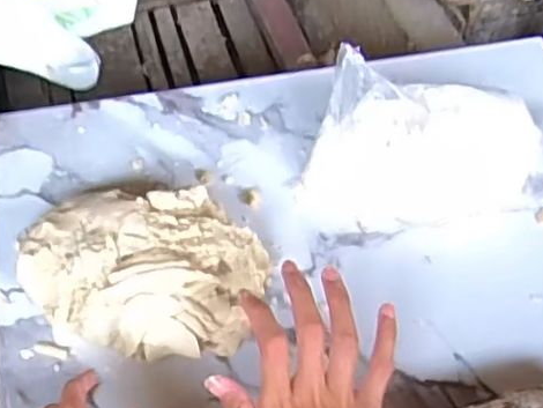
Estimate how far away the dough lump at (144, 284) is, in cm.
49.1
